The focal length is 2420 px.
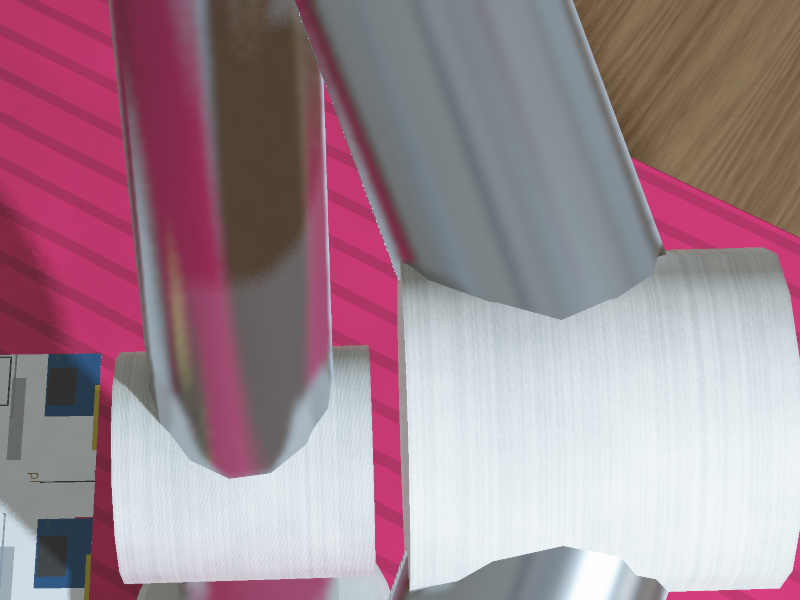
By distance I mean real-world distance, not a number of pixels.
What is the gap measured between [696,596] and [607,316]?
1.727 feet

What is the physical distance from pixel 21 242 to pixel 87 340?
0.220ft

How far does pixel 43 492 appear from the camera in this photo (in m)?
1.12

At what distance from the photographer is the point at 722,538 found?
59.1cm

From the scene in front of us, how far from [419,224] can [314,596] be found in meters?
0.40

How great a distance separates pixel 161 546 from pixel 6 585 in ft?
0.75

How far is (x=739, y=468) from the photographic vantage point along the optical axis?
58.2 cm

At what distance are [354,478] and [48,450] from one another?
0.29 meters

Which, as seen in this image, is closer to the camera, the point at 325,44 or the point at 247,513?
the point at 325,44

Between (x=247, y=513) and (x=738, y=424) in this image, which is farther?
(x=247, y=513)

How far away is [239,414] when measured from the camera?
2.809ft

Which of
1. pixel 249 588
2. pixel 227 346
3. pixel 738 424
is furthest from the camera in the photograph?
pixel 249 588

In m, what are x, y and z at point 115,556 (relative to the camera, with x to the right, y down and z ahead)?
(-0.130, 0.117, 1.102)

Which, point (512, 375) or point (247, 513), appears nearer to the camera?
point (512, 375)

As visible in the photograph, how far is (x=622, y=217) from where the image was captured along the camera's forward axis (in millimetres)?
600

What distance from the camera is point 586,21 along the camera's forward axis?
8.041 feet

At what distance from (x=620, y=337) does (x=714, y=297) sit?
2.6 cm

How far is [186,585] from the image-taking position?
96.7 centimetres

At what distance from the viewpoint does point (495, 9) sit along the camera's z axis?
59.1 centimetres

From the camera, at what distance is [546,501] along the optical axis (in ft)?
1.91

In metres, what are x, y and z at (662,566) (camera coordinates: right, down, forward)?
(0.065, 0.066, 0.598)

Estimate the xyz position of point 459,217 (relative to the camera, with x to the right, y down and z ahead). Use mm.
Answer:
(15, -20, 592)

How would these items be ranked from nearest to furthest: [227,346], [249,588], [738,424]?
[738,424], [227,346], [249,588]
